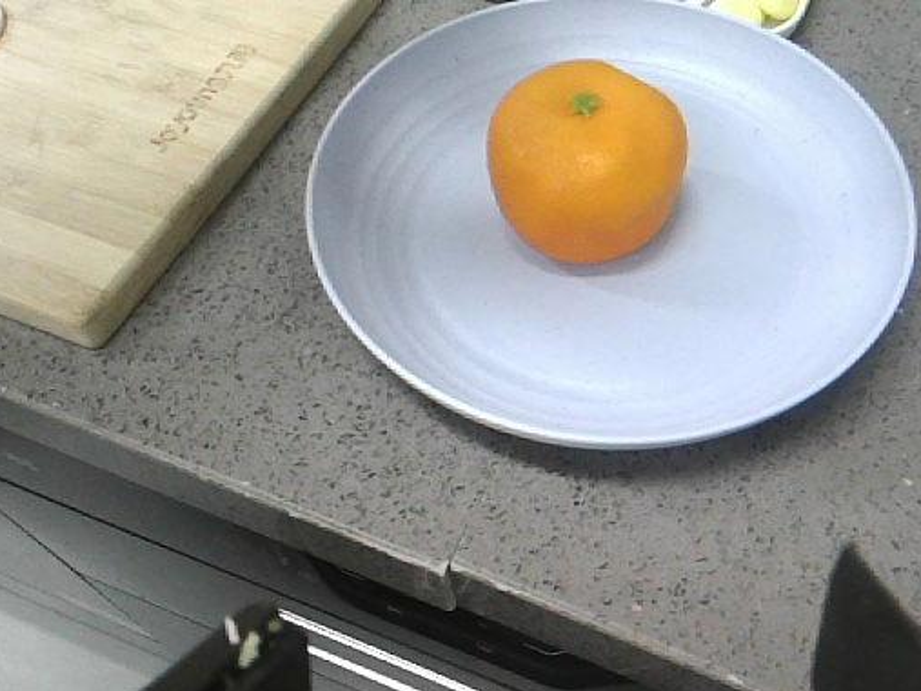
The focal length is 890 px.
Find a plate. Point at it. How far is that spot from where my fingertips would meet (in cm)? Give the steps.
Where the fingertips would meet: pixel (562, 661), depth ≈ 11.7 cm
Plate: pixel (772, 277), depth ≈ 34.9 cm
Forward = object depth - fingertip depth = 34.9 - 11.7 = 23.2 cm
Right of the fingertips ≈ 8.8 cm
Down from the fingertips ≈ -8.6 cm
Total distance = sqrt(forward^2 + right^2 + down^2) = sqrt(23.2^2 + 8.8^2 + (-8.6)^2) = 26.3 cm
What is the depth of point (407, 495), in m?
0.31
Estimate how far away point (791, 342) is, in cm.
32.8
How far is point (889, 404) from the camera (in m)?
0.33
